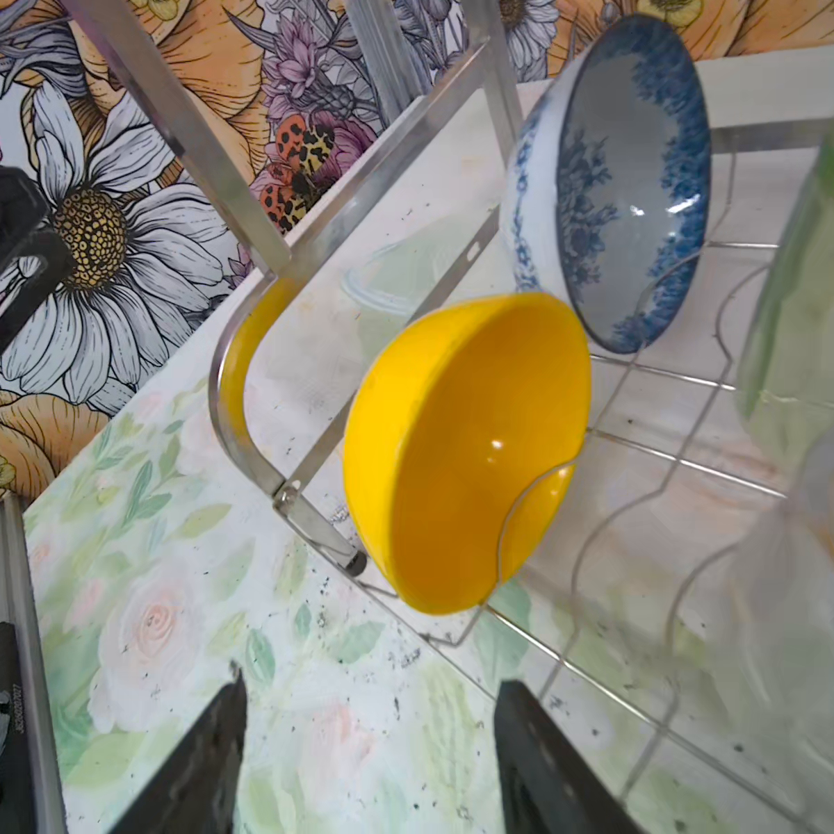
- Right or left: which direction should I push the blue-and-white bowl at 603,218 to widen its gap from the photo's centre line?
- Right
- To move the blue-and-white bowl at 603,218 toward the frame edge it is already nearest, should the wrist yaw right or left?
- Left
